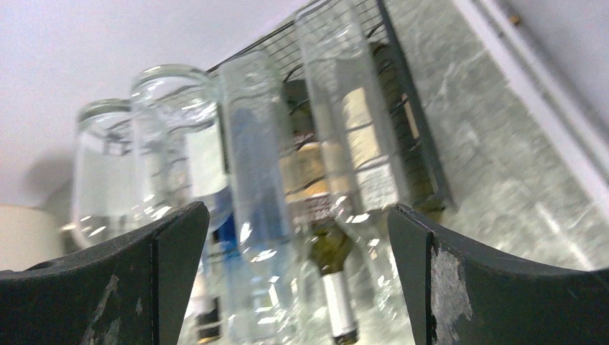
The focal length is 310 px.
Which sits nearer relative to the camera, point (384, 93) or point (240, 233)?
point (240, 233)

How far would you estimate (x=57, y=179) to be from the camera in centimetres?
68.6

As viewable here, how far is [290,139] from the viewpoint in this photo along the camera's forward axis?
305 mm

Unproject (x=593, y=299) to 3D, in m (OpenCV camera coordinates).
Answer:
(0.042, 0.019, 0.045)

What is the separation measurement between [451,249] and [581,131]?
327 millimetres

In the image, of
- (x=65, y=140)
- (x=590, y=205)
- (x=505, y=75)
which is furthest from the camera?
(x=65, y=140)

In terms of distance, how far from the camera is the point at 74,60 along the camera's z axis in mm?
446

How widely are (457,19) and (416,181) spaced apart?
22.7 cm

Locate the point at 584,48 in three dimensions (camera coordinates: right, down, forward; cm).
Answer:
(25.7, -11.5, 28.9)

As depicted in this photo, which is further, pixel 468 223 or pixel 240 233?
pixel 468 223

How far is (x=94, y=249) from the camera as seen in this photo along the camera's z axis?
88 mm

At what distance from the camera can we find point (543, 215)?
0.300 metres

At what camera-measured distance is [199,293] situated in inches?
15.48

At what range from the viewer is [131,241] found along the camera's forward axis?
9.4 centimetres

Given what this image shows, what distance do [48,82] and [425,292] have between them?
59.1 centimetres

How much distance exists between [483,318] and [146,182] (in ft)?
1.015

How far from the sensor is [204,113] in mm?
340

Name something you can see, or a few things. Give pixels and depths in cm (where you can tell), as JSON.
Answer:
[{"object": "dark bottle", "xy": [332, 251], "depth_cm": 32.7}, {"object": "clear wine bottle", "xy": [350, 122]}]
